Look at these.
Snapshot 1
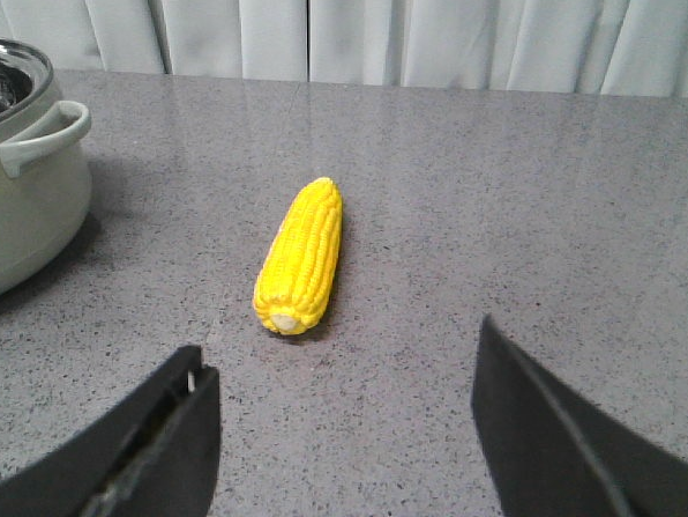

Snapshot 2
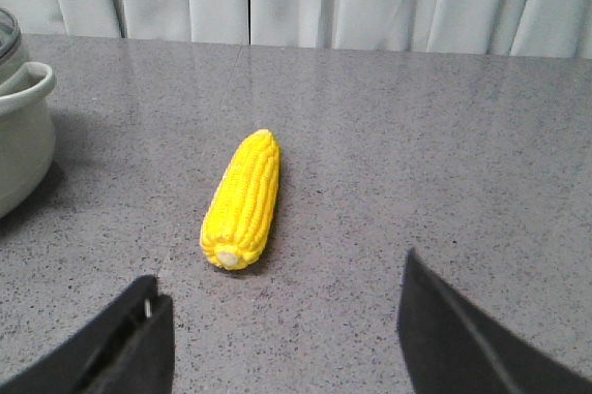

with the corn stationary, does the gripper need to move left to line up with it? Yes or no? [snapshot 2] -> yes
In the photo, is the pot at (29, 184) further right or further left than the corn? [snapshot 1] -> left
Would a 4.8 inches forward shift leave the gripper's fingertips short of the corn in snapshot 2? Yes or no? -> yes
